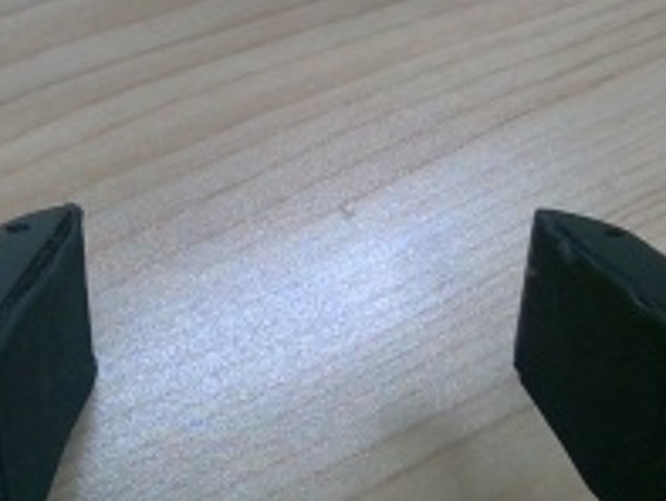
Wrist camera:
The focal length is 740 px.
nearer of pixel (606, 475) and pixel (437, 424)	pixel (606, 475)
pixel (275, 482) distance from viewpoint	106 millimeters
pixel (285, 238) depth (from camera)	127 millimeters
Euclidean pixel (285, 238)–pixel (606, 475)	63 millimeters
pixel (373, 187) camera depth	137 millimeters
